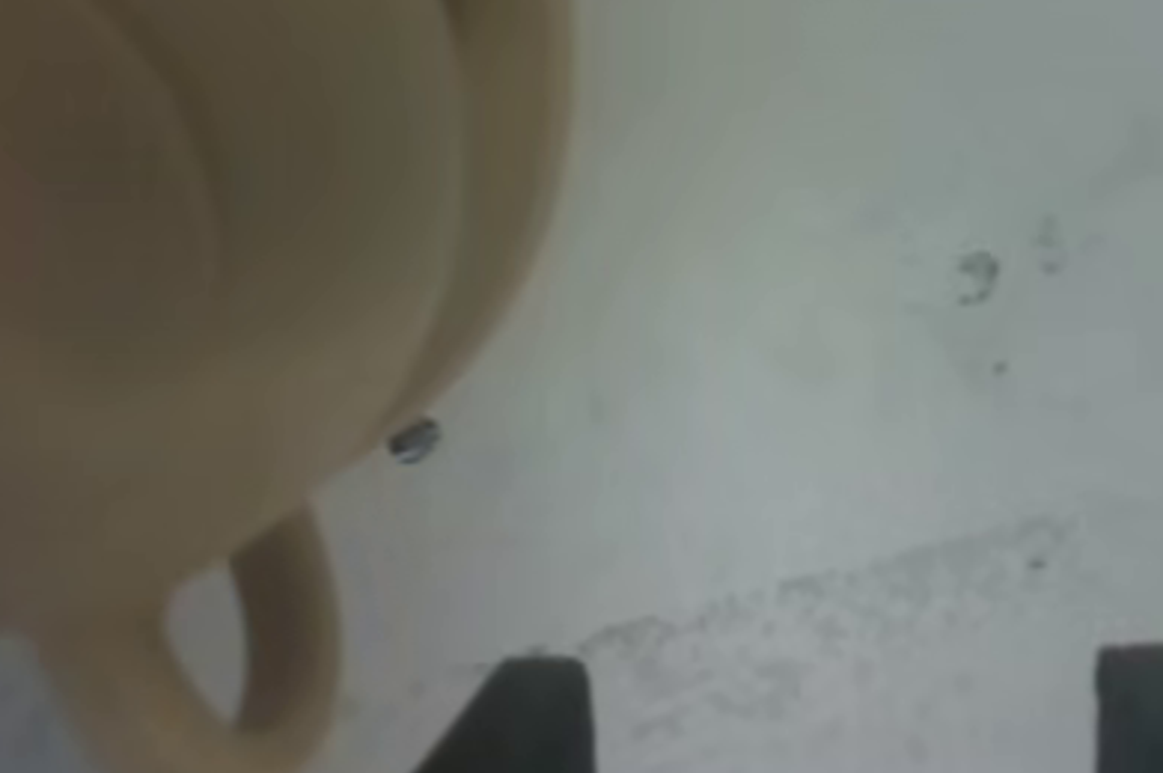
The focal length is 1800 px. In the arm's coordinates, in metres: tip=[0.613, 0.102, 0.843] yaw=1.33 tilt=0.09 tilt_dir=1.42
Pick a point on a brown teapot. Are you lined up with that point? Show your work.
Brown teapot: pixel (120, 117)
Where the gripper would land: (766, 203)
Error right in the image: about -0.053 m
Error up in the image: about 0.031 m
Image right, in the arm's axes = (cos(yaw), sin(yaw)) = (cos(1.33), sin(1.33)) = (0.238, 0.971)
Image up, in the arm's axes = (-sin(yaw), cos(yaw)) = (-0.971, 0.238)
Move = error right * image right + error up * image up = -0.053 * (0.238, 0.971) + 0.031 * (-0.971, 0.238) = (-0.043, -0.044) m
Target = tip + move = (0.613, 0.102) + (-0.043, -0.044) = (0.570, 0.058) m
Distance to move = sqrt((-0.043)^2 + (-0.044)^2) = 0.062 m
Lined up (within 0.02 m)? 0.062 >= 0.02, so no
